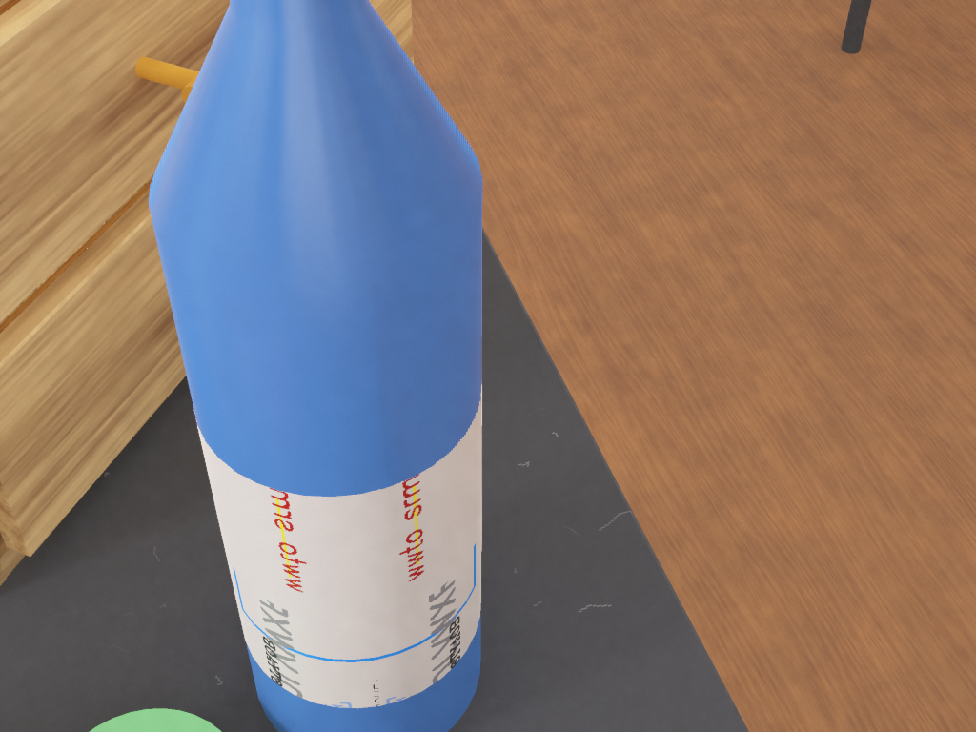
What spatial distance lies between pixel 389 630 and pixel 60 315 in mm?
184

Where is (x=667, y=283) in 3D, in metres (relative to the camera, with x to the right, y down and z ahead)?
(0.216, -0.099, 1.588)

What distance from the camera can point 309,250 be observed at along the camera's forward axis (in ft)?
1.04

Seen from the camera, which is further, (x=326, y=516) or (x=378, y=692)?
(x=378, y=692)

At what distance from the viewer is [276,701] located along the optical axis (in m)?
0.47

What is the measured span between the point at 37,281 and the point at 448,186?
0.22 m

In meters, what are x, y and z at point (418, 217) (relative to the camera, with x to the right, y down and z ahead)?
(-0.017, -0.037, 0.326)

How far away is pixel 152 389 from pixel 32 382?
86mm

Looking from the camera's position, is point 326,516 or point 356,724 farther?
point 356,724

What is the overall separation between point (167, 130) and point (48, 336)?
97 millimetres

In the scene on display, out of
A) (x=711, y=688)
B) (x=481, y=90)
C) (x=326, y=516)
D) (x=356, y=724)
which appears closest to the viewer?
(x=326, y=516)

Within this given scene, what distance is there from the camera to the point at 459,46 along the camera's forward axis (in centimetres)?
195.9

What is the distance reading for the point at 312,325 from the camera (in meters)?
0.33

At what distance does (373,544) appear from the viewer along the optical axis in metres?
0.39

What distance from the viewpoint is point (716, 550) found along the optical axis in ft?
4.29

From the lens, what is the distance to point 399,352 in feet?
1.12

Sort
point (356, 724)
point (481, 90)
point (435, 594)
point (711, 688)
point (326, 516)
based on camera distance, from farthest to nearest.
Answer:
point (481, 90) > point (711, 688) > point (356, 724) > point (435, 594) > point (326, 516)

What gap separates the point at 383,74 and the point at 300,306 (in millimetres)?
59

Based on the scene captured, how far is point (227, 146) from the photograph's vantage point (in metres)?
0.31

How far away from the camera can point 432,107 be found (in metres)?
0.33

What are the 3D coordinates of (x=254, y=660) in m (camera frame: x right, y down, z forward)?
(-0.084, 0.105, 0.473)

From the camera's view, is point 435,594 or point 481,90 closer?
point 435,594

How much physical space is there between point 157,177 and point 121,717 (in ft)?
0.74
